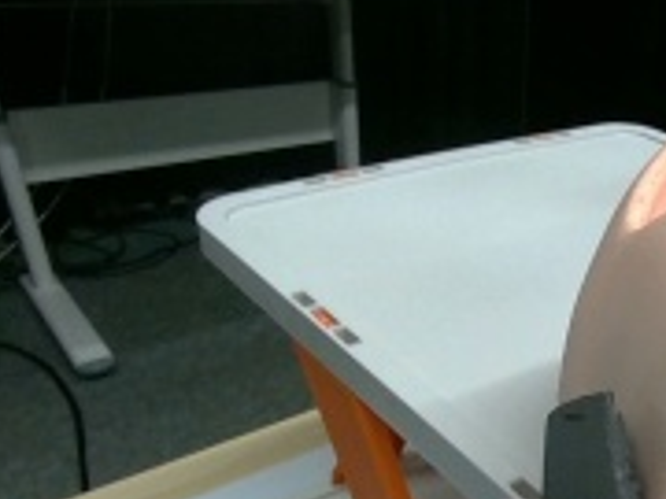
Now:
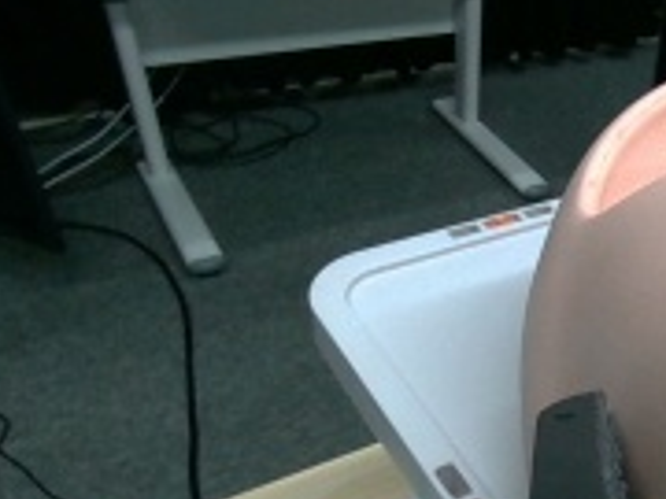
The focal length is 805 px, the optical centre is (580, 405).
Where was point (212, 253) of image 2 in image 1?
[102, 355]
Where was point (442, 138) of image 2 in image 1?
hidden
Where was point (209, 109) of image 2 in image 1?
[92, 224]
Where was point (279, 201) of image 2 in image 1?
[169, 304]
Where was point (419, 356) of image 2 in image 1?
[277, 250]
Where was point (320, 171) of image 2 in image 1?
[209, 274]
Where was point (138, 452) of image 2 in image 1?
out of view
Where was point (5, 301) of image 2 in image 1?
out of view
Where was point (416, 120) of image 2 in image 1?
hidden
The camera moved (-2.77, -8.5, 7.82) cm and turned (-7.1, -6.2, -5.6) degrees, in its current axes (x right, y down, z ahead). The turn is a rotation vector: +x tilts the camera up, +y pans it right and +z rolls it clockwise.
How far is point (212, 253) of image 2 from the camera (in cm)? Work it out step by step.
In image 1: (102, 355)
Lens distortion: small
Corrected for the turn = (102, 355) rotated by (7.1, 6.2, 5.6) degrees = (217, 218)
Disparity in y = 218 - 253 = -35 px
Pixels from centre = 218 - 405 = -187 px
Depth = (focal length × move down - pixels from centre × move ahead) / disparity = (805 × (-8.5) - (-187) × 7.82) / (-35) = (-6842.5 - (-1462.34)) / (-35) = -5380.16 / (-35) = 153.7 cm
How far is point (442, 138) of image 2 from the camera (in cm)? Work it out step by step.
In image 1: hidden, so can't triangulate
Depth ≈ 205.8 cm
